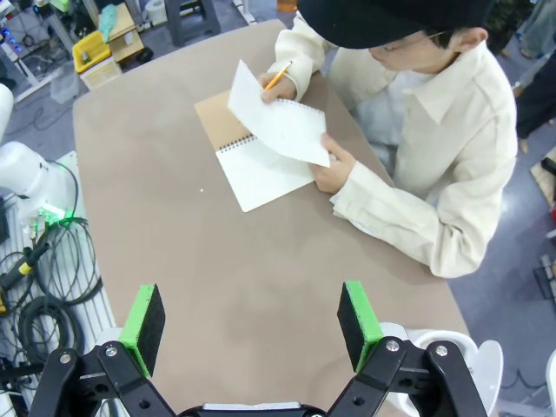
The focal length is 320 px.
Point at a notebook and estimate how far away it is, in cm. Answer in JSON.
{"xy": [257, 168], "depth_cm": 60.1}
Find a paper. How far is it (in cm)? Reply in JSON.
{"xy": [288, 126], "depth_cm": 54.7}
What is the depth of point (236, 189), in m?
0.587
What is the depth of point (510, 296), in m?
1.378
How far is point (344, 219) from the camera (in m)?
0.570
